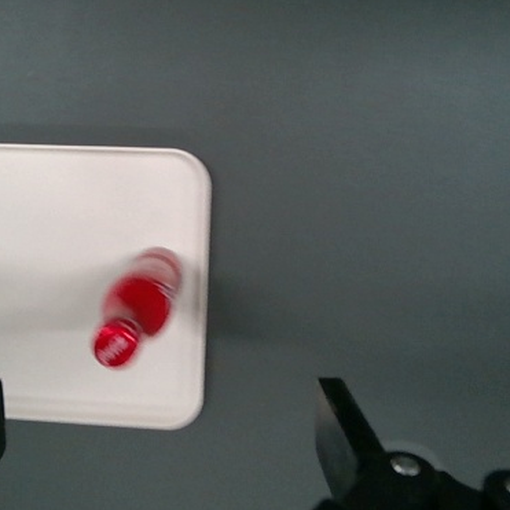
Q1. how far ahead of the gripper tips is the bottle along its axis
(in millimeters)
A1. 202 millimetres

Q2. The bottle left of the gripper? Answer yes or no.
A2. yes

